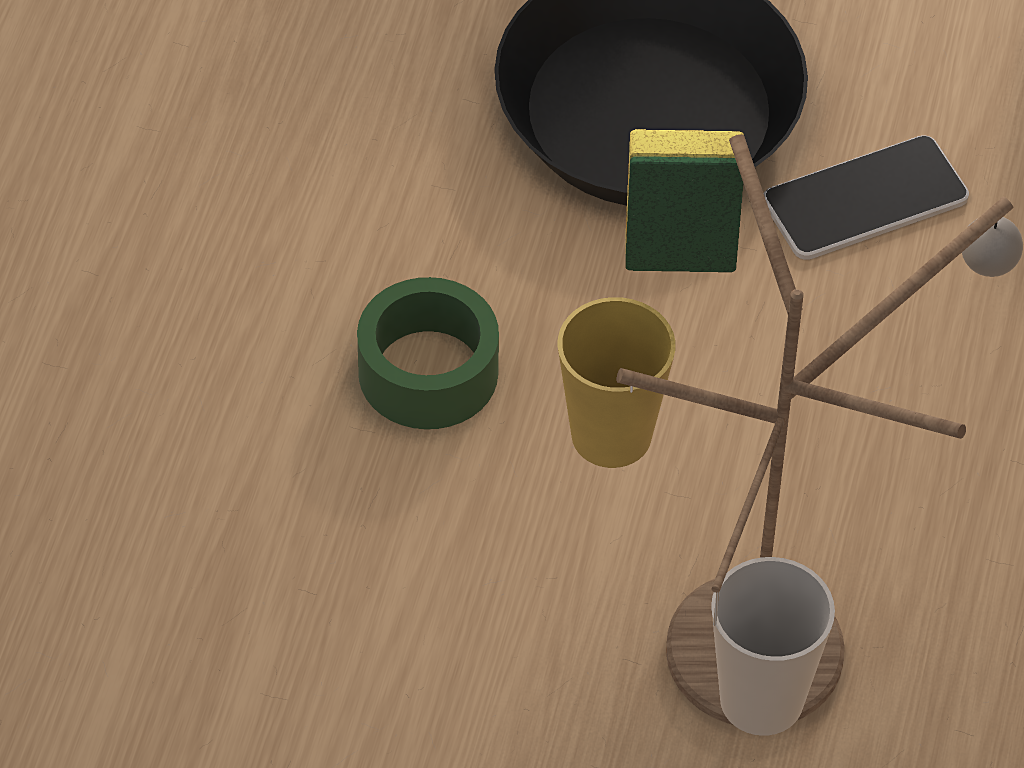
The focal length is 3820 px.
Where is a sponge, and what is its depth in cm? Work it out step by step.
Position in the image: (682, 201)
Opposite edges: (627, 199), (741, 202)
Size in pixels = sqrt((741 - 627)^2 + (202 - 199)^2) = 114 px
Actual size: about 7.2 cm
Distance from the camera = focal length * actual size / size in pixels = 3820 * 7.2 / 114 = 241.3 cm
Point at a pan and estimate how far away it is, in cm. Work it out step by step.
Position in the image: (645, 79)
Opposite edges: (500, 103), (804, 103)
Size in pixels = 804 - 500 = 304 px
Actual size: about 23.2 cm
Distance from the camera = focal length * actual size / size in pixels = 3820 * 23.2 / 304 = 291.5 cm
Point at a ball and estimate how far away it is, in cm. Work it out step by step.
Position in the image: (995, 250)
Opposite edges: (983, 235), (1011, 268)
Size in pixels = sqrt((1011 - 983)^2 + (268 - 235)^2) = 43 px
Actual size: about 2.9 cm
Distance from the camera = focal length * actual size / size in pixels = 3820 * 2.9 / 43 = 257.6 cm
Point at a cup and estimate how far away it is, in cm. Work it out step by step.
Position in the image: (769, 641)
Opposite edges: (713, 627), (818, 662)
Size in pixels = sqrt((818 - 713)^2 + (662 - 627)^2) = 111 px
Actual size: about 7.0 cm
Distance from the camera = focal length * actual size / size in pixels = 3820 * 7.0 / 111 = 240.9 cm
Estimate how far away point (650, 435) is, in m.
2.490
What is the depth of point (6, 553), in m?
2.706
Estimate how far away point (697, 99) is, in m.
2.960
